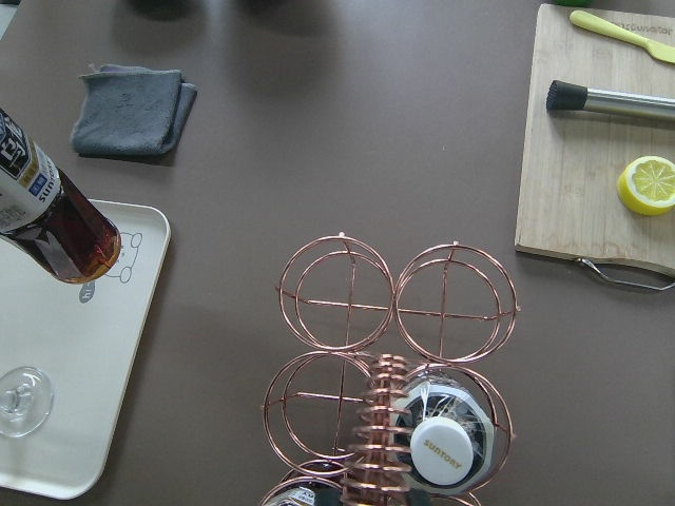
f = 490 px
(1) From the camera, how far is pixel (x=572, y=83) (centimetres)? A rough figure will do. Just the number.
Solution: 58
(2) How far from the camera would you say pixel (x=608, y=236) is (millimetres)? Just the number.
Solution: 505
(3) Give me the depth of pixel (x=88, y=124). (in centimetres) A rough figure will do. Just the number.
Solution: 60
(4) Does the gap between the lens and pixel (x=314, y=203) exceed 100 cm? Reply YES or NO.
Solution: NO
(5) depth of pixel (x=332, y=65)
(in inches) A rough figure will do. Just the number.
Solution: 24
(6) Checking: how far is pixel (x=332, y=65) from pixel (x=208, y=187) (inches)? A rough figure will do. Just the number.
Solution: 9
